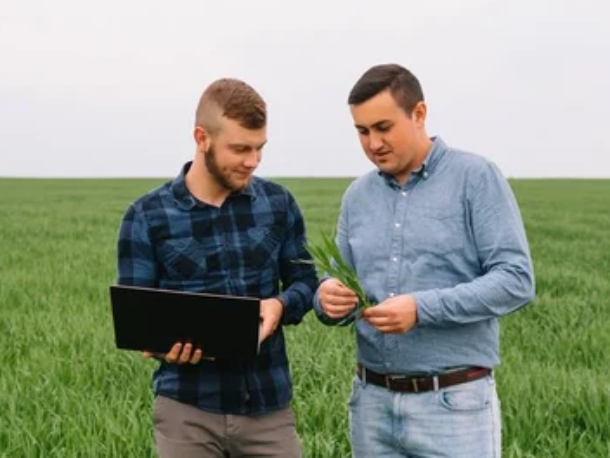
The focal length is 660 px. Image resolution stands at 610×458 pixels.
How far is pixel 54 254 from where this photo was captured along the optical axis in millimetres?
11075

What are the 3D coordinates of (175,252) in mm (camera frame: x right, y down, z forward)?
(-436, 80, 2242)

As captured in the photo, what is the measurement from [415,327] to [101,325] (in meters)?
4.63

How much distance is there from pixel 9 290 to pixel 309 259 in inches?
246

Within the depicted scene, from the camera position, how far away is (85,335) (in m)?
5.60

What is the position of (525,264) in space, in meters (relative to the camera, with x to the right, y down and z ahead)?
(0.66, 0.11, 1.98)

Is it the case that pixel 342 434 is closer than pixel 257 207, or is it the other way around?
pixel 257 207

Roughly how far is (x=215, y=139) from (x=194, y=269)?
0.45 m

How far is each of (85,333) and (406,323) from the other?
4382mm

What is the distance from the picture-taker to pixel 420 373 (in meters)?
2.04

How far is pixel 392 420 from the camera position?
2068 mm

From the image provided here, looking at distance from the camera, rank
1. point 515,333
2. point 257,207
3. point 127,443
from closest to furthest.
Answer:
point 257,207
point 127,443
point 515,333

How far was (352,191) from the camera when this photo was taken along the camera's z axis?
2.41 meters

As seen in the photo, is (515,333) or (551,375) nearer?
(551,375)

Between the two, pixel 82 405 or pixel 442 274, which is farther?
pixel 82 405

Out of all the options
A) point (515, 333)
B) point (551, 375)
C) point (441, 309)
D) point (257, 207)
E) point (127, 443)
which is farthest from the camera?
point (515, 333)

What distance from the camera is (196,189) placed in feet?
7.48

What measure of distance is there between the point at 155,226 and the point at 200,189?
0.64 ft

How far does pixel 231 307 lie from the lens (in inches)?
75.2

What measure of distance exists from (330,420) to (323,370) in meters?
1.00

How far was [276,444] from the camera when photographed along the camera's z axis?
2.16m

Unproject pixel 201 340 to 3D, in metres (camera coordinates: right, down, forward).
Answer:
(-0.31, 0.34, 2.00)

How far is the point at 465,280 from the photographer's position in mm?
2108
